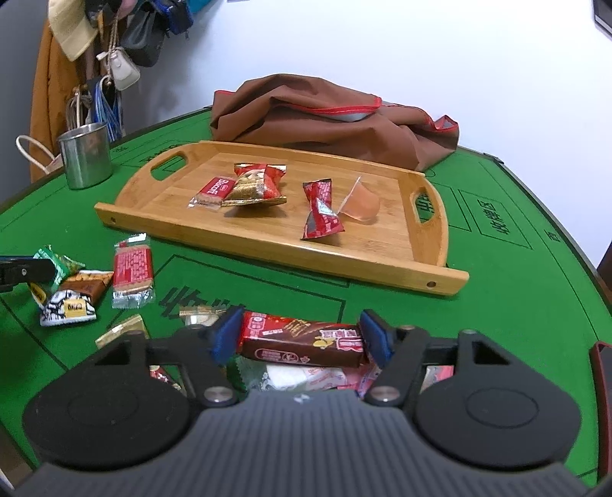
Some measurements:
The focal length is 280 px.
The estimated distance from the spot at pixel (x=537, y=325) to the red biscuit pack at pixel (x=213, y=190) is 38.1cm.
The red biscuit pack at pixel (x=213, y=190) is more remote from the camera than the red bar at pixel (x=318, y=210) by 4.5cm.
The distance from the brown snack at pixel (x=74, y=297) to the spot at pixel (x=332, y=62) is 87.5cm.
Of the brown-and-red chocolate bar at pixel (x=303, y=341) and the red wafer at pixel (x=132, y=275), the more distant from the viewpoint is the red wafer.
